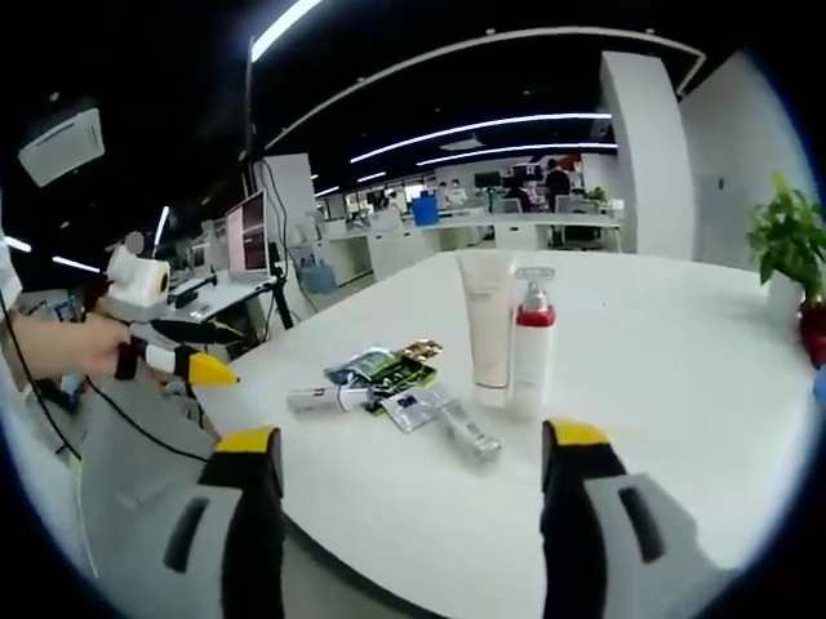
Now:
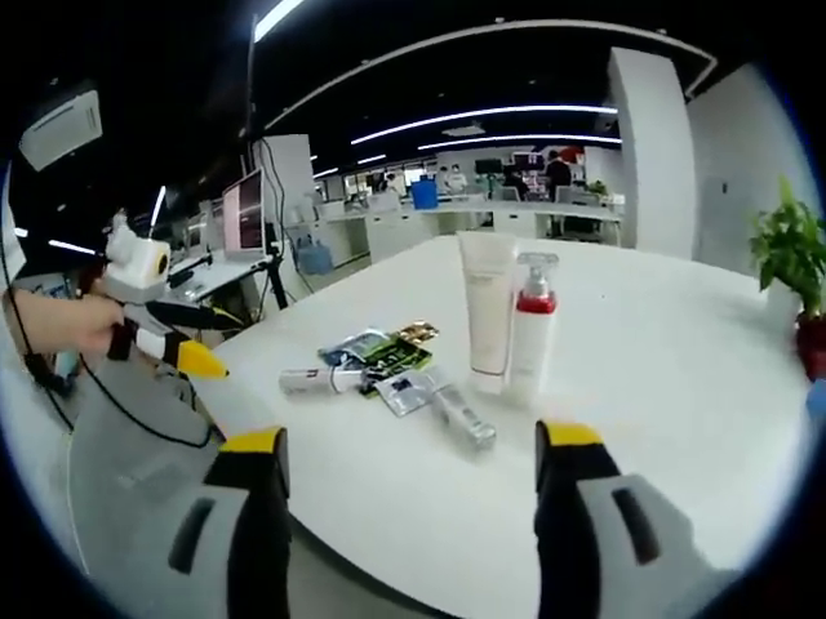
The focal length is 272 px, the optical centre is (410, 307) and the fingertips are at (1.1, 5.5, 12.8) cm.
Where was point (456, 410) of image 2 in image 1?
[461, 424]
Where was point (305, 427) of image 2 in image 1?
[312, 445]
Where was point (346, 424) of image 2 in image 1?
[354, 442]
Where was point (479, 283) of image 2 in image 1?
[478, 299]
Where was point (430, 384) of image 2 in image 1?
[435, 400]
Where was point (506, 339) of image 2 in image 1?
[507, 353]
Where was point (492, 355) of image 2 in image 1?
[494, 369]
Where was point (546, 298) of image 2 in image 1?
[545, 311]
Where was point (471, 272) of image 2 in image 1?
[471, 289]
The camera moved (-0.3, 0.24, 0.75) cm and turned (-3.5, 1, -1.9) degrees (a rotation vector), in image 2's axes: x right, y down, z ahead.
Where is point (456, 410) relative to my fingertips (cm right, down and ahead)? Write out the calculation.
Match in image 1: (461, 424)
Lens distortion: small
Corrected for the turn = (461, 424) rotated by (3.5, -1, 1.9) degrees = (451, 406)
Shift in x = 451 − 456 = -5 px, too small to triangulate
Depth by eye ≈ 25.1 cm
Right of the camera ≈ 4.5 cm
Down from the camera ≈ 10.1 cm
From the fingertips = (right, down, depth) − fingertips = (4.5, 10.1, 25.1) − (1.1, 5.5, 12.8) = (3.4, 4.6, 12.3) cm
Between the fingers? no
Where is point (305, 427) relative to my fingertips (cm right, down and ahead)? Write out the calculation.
Match in image 1: (312, 445)
Lens distortion: too large to triangulate
Depth by eye ≈ 28.4 cm
Right of the camera ≈ -12.6 cm
Down from the camera ≈ 14.3 cm
From the fingertips = (right, down, depth) − fingertips = (-12.6, 14.3, 28.4) − (1.1, 5.5, 12.8) = (-13.7, 8.8, 15.6) cm
Between the fingers? no
